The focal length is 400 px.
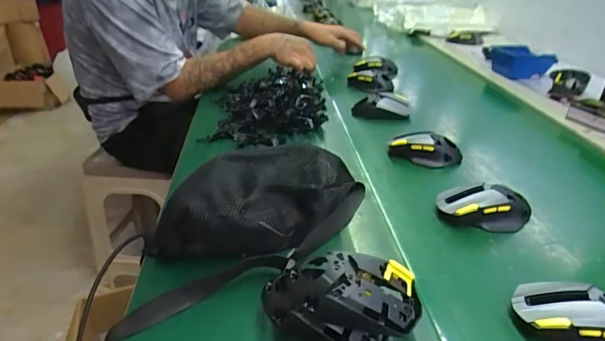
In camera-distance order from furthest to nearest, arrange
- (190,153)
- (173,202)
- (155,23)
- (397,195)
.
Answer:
(155,23) → (190,153) → (397,195) → (173,202)

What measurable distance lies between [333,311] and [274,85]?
63.3 cm

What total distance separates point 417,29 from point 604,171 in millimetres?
733

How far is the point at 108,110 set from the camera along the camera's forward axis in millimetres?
1024

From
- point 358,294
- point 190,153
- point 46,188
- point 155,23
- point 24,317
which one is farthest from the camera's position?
point 46,188

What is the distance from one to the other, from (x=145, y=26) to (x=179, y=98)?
18.8 cm

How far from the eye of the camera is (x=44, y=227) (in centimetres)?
172.6

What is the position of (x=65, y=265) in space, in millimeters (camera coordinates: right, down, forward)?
(-854, 342, 1454)

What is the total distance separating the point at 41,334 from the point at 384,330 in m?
1.213

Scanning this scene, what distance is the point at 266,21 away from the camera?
1060 mm

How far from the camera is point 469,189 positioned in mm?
520

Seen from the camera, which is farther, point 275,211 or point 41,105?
point 41,105

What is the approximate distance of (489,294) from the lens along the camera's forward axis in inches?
16.63

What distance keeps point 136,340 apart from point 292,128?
440mm

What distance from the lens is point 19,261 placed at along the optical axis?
1.554 metres

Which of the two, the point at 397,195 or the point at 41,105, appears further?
the point at 41,105

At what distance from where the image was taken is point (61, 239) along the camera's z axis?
1617 millimetres

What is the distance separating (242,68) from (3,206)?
5.147 ft

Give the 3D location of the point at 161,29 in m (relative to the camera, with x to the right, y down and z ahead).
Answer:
(-0.314, -0.314, 0.900)

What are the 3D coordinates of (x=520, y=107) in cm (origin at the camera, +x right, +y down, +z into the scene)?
(53.5, -15.5, 99.3)

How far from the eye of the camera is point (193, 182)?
18.32 inches

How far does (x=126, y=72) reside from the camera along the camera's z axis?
0.911 m

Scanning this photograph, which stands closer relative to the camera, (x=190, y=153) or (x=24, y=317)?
(x=190, y=153)
